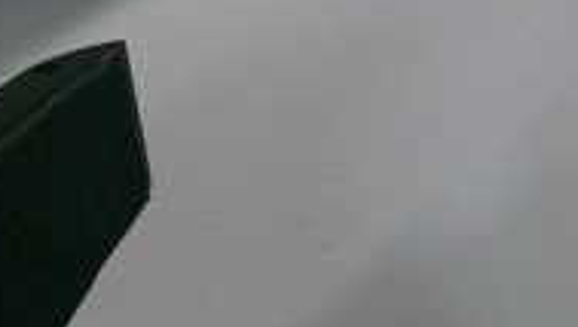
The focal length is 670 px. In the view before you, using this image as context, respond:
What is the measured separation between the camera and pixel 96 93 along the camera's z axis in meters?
0.088

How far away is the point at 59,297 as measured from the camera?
82mm

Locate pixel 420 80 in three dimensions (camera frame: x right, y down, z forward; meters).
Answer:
(0.035, -0.022, 0.174)

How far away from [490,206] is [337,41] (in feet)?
0.210

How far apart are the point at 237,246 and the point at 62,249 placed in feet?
0.262

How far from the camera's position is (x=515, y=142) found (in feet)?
0.526

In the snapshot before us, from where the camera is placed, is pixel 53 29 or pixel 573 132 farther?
pixel 53 29

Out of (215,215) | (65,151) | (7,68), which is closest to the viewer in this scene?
(65,151)

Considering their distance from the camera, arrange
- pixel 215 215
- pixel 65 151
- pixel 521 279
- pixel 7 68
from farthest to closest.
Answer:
pixel 7 68 → pixel 215 215 → pixel 521 279 → pixel 65 151

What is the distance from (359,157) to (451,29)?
48 mm

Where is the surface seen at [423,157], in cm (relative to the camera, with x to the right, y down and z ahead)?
(3.3, -0.1, 16.3)

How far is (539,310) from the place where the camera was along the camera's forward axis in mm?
140

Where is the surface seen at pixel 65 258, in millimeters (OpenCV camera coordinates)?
(-25, 10, 83)

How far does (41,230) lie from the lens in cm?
7.9

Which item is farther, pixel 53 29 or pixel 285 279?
pixel 53 29

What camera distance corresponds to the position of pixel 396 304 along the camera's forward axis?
14.7 cm

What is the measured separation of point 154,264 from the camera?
0.162 metres

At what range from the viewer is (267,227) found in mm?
161

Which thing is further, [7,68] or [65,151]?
[7,68]

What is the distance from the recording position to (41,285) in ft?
0.260
